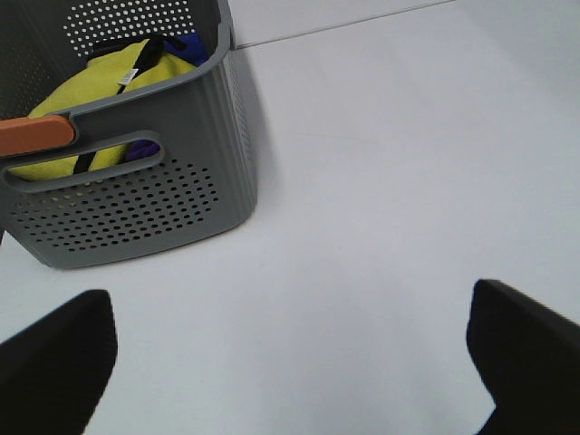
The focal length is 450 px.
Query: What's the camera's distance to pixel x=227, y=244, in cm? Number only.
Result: 43.7
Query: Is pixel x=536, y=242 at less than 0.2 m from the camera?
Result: No
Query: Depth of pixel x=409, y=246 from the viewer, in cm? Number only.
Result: 40.9
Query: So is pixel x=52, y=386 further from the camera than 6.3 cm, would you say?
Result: Yes
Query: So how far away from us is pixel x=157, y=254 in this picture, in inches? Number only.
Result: 17.4
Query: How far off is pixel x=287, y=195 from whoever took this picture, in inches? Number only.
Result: 18.5
